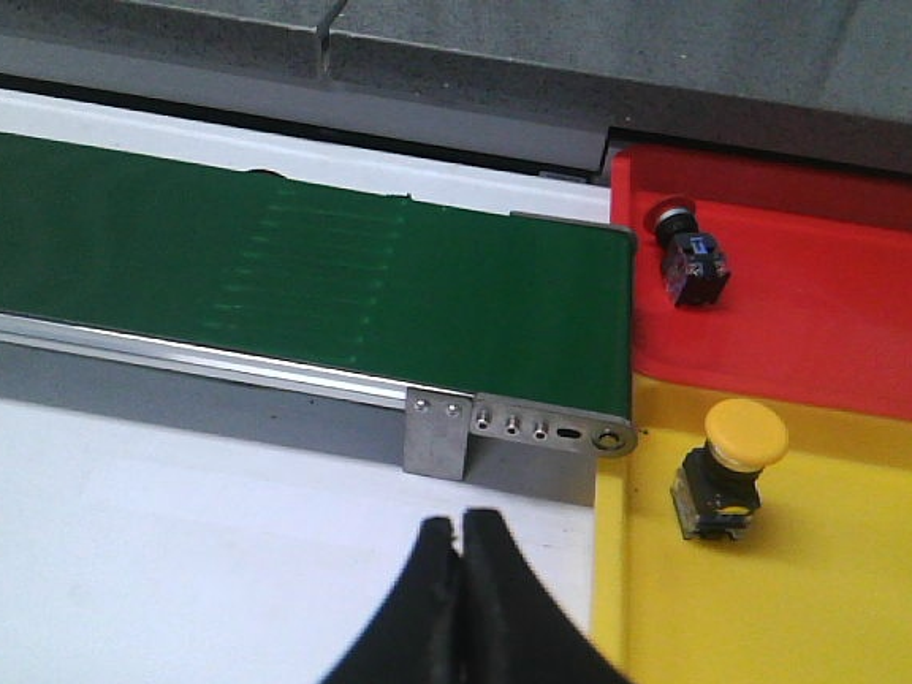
If someone looks at this photo as it is, which side, left or right, should they search for the yellow tray at (805, 640)? right
If a spotlight crossed the photo starting at the left edge, would it light the yellow-capped btn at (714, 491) after or before lighting the centre? after
Swinging the camera right or left would put the yellow-capped btn closer to the centre of view. Which is it? right
